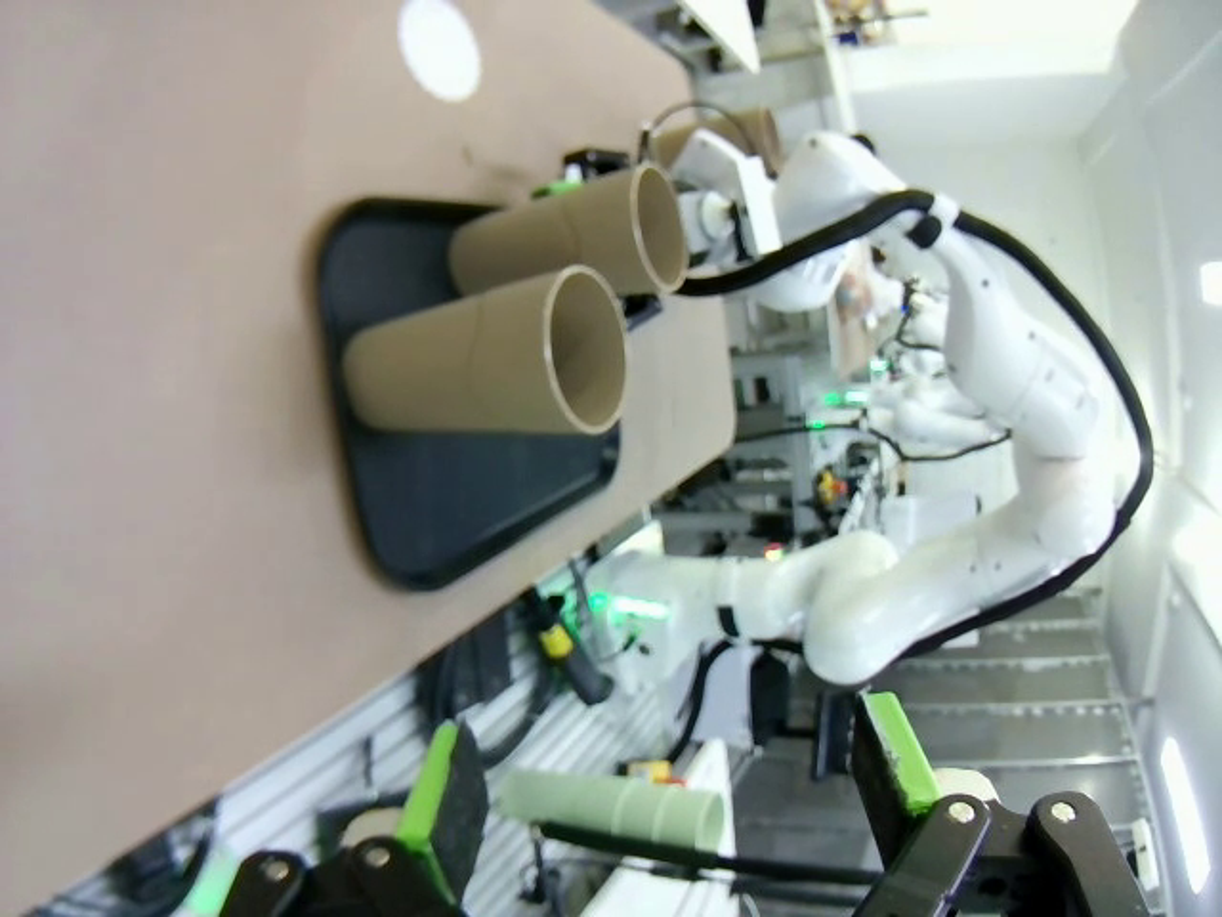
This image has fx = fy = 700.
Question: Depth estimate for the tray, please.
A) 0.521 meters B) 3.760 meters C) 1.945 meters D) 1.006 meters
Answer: A

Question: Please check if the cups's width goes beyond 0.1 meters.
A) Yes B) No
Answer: B

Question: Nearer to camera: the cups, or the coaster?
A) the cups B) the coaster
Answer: A

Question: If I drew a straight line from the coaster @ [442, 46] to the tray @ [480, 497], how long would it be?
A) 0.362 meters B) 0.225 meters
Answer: A

